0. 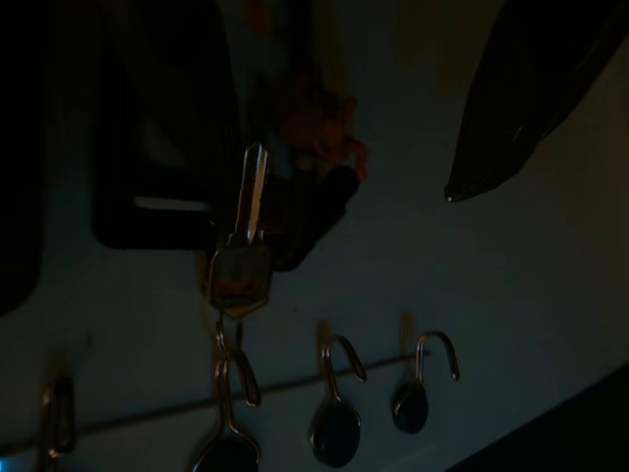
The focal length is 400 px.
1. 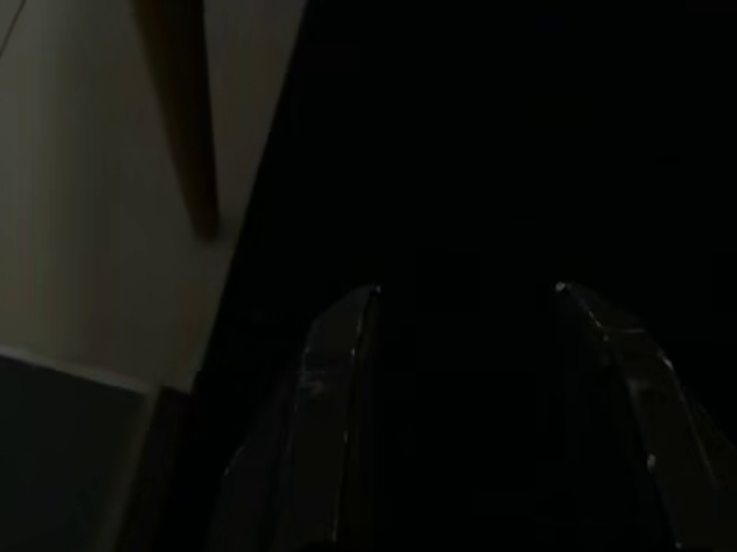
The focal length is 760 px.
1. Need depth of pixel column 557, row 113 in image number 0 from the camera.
75mm
